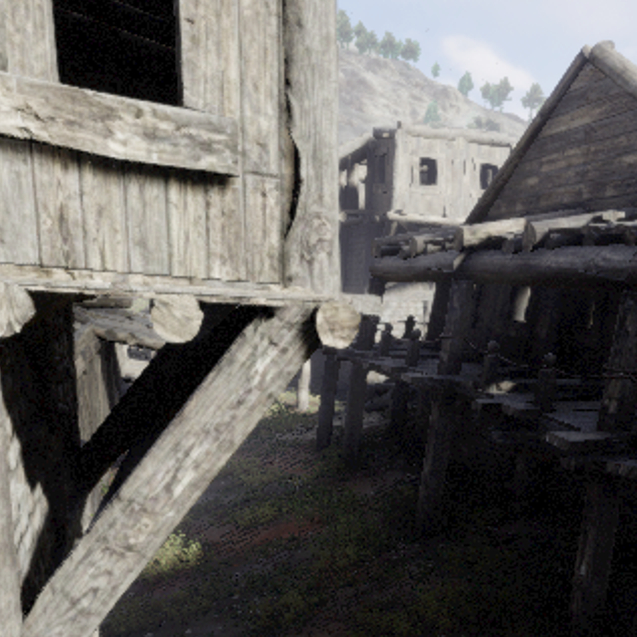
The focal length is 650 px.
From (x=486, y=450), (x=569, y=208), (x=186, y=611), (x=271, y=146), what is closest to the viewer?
(x=271, y=146)

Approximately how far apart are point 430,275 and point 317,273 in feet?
29.1

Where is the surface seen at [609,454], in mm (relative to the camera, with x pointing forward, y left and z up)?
(7386, -3518, -1652)

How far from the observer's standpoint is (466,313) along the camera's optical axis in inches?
460

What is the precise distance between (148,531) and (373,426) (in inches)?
665

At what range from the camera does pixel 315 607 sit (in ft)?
31.8

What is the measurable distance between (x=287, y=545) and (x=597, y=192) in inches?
355

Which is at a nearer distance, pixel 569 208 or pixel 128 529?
pixel 128 529

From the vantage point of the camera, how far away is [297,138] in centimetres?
422

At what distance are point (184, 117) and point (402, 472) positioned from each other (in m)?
12.8

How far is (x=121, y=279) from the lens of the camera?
13.2ft

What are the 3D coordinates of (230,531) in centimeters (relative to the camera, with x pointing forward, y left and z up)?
(1377, 190, -469)

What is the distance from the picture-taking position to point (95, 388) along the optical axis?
17731mm

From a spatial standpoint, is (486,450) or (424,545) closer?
(424,545)

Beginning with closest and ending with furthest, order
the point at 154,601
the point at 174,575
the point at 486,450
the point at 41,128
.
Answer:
the point at 41,128
the point at 154,601
the point at 174,575
the point at 486,450

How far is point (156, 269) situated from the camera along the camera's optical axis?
4135mm

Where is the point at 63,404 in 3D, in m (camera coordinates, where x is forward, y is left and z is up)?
(7.55, 2.89, -1.03)

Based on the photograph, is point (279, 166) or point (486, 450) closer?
point (279, 166)

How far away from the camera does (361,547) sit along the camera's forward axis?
11440 mm

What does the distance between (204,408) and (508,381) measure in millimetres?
7619

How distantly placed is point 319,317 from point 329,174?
0.92m

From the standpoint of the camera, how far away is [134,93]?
8.14 metres

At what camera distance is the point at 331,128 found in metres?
4.30
